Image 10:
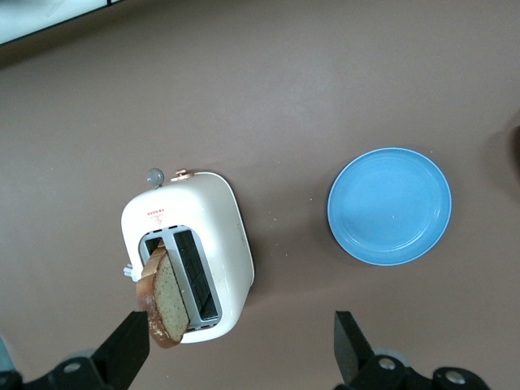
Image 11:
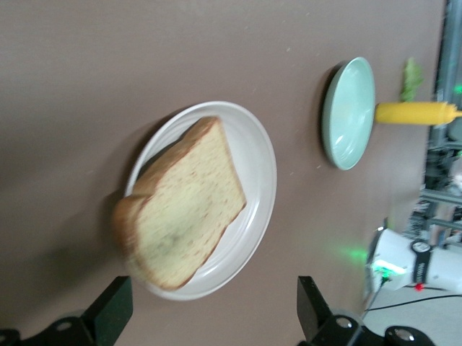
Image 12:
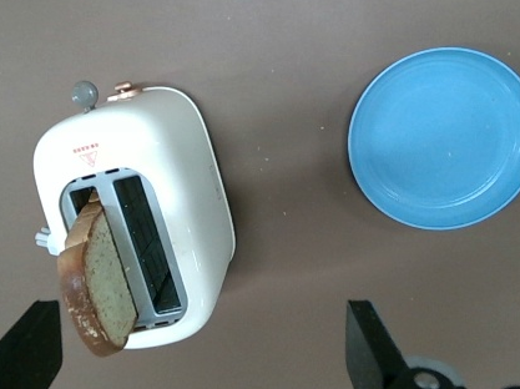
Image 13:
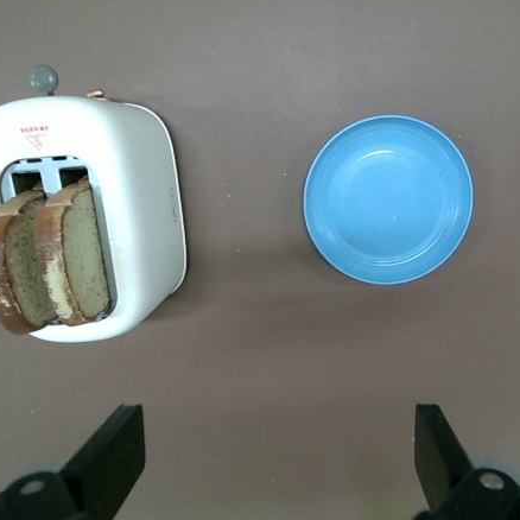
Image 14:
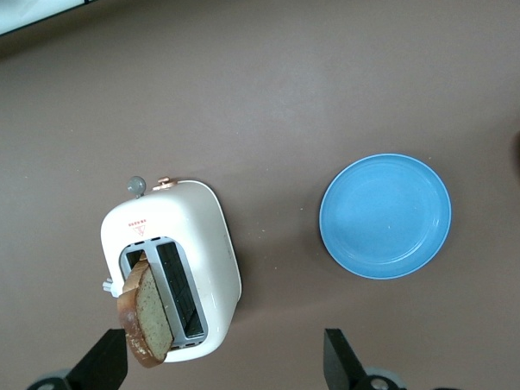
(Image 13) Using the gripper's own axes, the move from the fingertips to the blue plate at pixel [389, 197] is 0.105 metres right, 0.079 metres up and 0.401 metres forward.
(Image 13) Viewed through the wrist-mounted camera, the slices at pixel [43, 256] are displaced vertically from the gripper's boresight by 0.035 metres up.
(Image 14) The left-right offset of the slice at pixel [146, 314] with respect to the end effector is 0.105 metres left.
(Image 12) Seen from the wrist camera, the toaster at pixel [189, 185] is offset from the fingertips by 0.032 metres left.
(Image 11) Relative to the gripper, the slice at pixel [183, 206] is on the left.
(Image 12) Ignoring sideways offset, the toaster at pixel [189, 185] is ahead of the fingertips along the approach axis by 0.268 metres.
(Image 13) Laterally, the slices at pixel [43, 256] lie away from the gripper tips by 0.187 metres left.
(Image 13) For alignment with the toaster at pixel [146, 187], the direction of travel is left.
